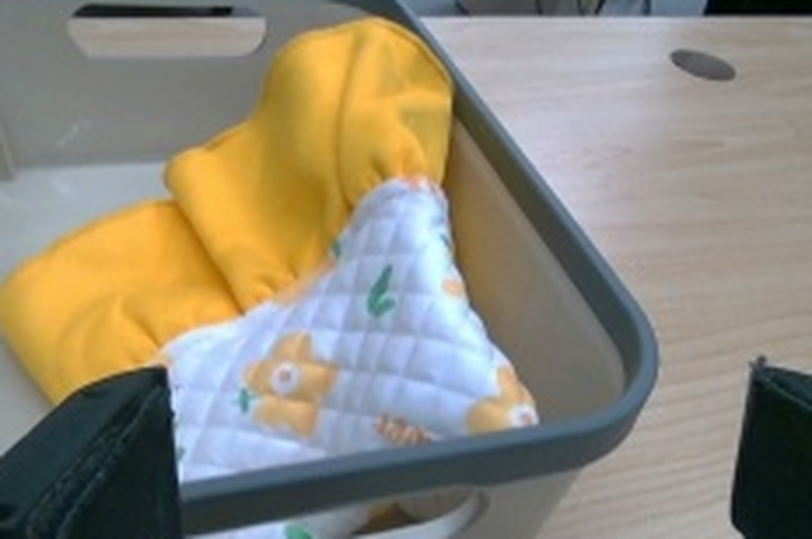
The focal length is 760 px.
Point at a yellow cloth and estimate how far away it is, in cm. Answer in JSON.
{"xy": [162, 271], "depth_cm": 26.5}
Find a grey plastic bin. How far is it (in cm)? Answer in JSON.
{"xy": [29, 99], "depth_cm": 32.8}
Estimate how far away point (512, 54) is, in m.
0.52
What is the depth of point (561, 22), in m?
0.58
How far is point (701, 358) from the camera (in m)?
0.32
